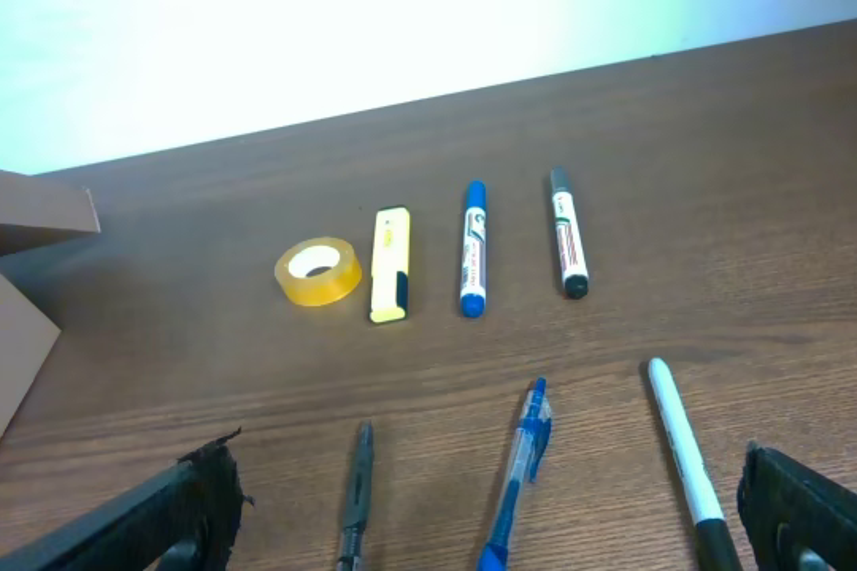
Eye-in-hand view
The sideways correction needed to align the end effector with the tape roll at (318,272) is 13 centimetres to the left.
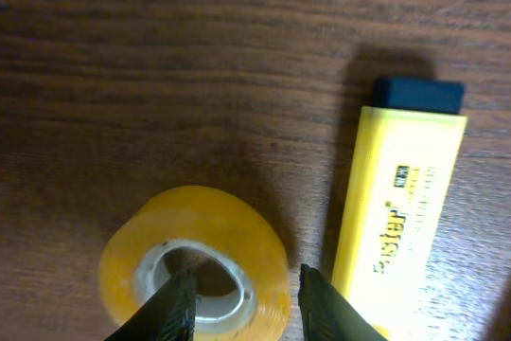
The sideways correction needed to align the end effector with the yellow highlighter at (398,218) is 4 centimetres to the right.
